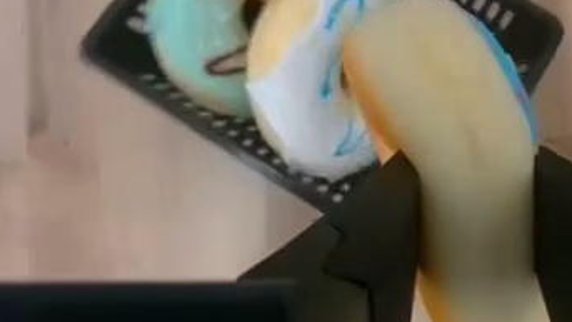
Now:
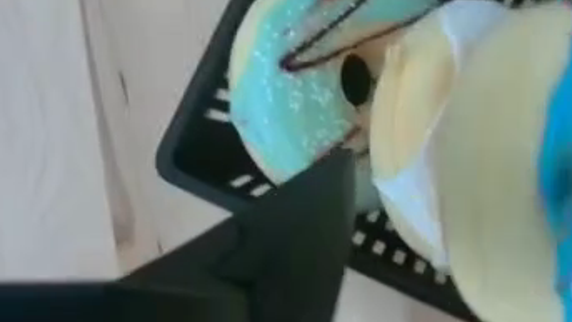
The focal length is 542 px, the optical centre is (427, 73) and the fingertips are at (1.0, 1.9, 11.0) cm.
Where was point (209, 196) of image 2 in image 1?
[121, 75]
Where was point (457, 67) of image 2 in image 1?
[319, 11]
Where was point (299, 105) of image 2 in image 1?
[201, 17]
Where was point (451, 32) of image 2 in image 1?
out of view
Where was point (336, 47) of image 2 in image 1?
out of view
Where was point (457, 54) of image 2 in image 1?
[322, 2]
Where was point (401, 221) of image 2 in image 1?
[260, 117]
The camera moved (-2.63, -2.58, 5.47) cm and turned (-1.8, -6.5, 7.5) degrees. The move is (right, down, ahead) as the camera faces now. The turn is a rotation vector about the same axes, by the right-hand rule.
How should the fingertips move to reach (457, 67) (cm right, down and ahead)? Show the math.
In image 1: (319, 11)
Lens distortion: small
With the camera's turn undone = (319, 11) rotated by (1.8, 6.5, -7.5) degrees = (373, 5)
Disparity in x = 373 - 457 = -84 px
Pixels from centre = 373 - 427 = -54 px
Depth = (focal length × move right - pixels from centre × move ahead) / disparity = (542 × (-2.63) - (-54) × 5.47) / (-84) = (-1425.46 - (-295.38)) / (-84) = -1130.08 / (-84) = 13.5 cm
Right of the camera = (x - centre x) × depth / focal length = (457 - 427) × 13.5 / 542 = 0.7 cm
Down from the camera = (y - centre y) × depth / focal length = (67 - 73) × 13.5 / 542 = -0.1 cm
Offset = (right, down, depth) - fingertips = (0.7, -0.1, 13.5) - (1.0, 1.9, 11.0) = (-0.3, -2.0, 2.5) cm
Between the fingers? no
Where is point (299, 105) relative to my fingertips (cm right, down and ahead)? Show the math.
In image 1: (201, 17)
Lens distortion: small
With the camera's turn undone = (201, 17) rotated by (1.8, 6.5, -7.5) degrees = (263, 27)
Disparity in y = 27 - 105 = -78 px
Pixels from centre = 27 - 73 = -46 px
Depth = (focal length × move down - pixels from centre × move ahead) / disparity = (542 × (-2.58) - (-46) × 5.47) / (-78) = (-1398.36 - (-251.62)) / (-78) = -1146.74 / (-78) = 14.7 cm
Right of the camera = (x - centre x) × depth / focal length = (299 - 427) × 14.7 / 542 = -3.5 cm
Down from the camera = (y - centre y) × depth / focal length = (105 - 73) × 14.7 / 542 = 0.9 cm
Offset = (right, down, depth) - fingertips = (-3.5, 0.9, 14.7) - (1.0, 1.9, 11.0) = (-4.5, -1.0, 3.7) cm
Between the fingers? no
